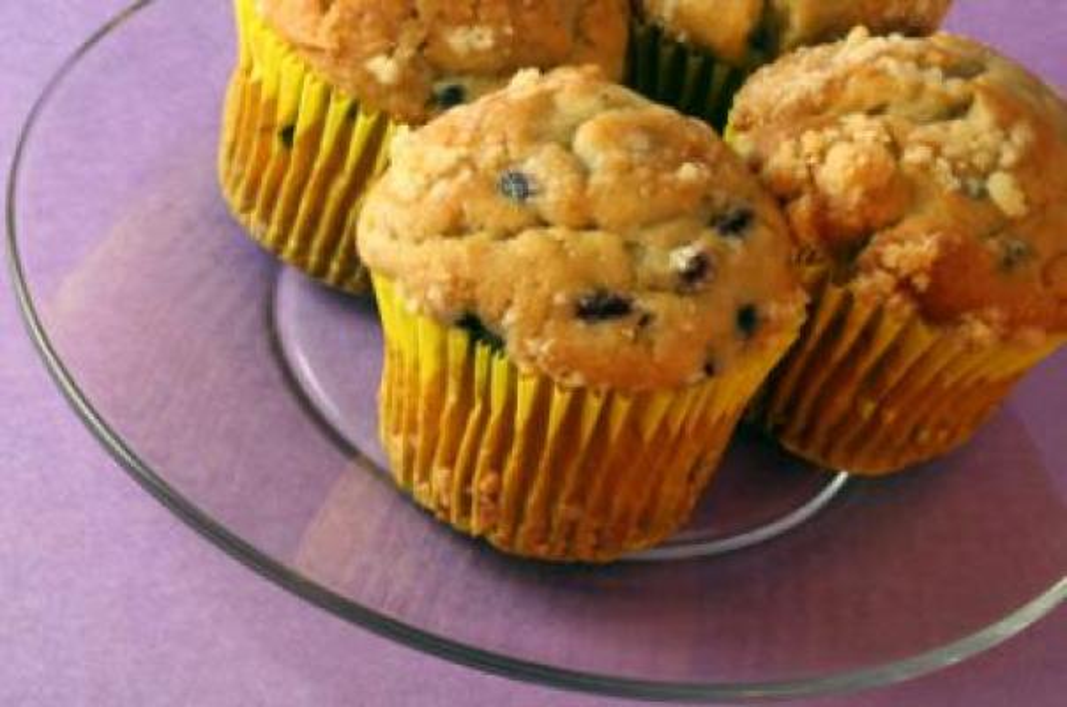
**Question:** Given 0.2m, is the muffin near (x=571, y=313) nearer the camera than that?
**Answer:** No.

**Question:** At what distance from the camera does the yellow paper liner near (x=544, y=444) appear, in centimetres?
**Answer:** 36.7cm.

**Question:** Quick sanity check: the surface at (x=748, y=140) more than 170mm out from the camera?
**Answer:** Yes.

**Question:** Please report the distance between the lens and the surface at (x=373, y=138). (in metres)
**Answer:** 0.401m.

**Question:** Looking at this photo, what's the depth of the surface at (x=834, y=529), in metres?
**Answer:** 0.404m.

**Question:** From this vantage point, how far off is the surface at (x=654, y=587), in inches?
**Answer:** 15.3in.

